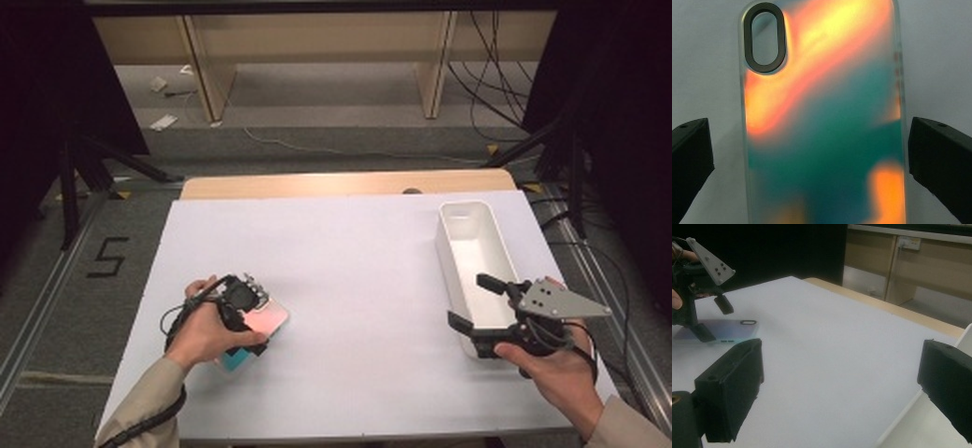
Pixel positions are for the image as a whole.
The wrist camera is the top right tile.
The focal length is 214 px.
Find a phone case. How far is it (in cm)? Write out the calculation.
Position in the image: (823, 115)
Endpoints: (742, 112), (903, 110)
Apparent span = sqrt((903 - 742)^2 + (112 - 110)^2) = 161 px
Actual span ≈ 8.0 cm
Distance = focal length * actual span / apparent span = 214 * 8.0 / 161 = 10.6 cm
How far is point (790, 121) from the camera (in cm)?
10.7
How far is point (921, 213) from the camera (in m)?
0.094
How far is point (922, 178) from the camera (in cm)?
8.2
